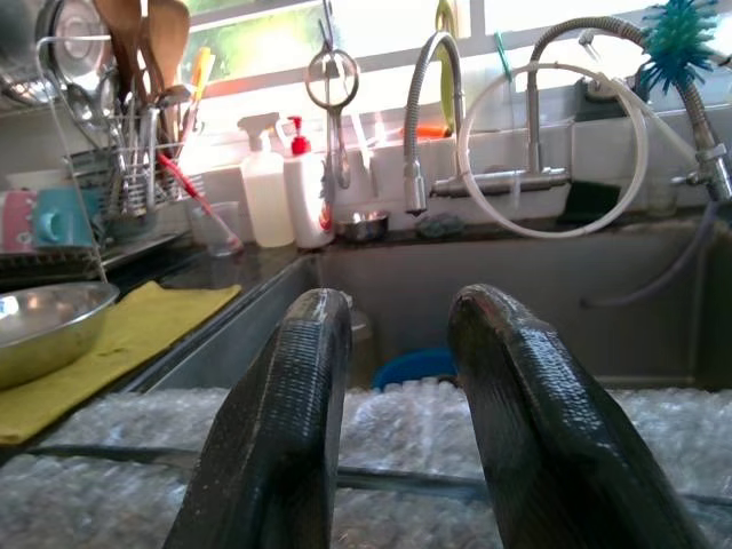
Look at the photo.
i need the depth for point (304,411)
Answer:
Approximately 6.0 cm
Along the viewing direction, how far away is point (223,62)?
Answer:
Approximately 73.3 cm
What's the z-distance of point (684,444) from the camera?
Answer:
Approximately 18.6 cm
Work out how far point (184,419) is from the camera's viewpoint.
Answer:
Approximately 25.4 cm
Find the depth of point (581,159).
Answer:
Approximately 63.5 cm
